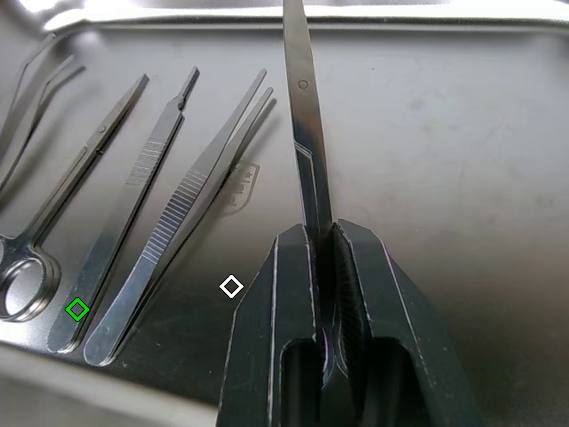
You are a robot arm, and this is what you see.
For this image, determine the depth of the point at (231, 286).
11.4 cm
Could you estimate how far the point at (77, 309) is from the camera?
11.9 cm
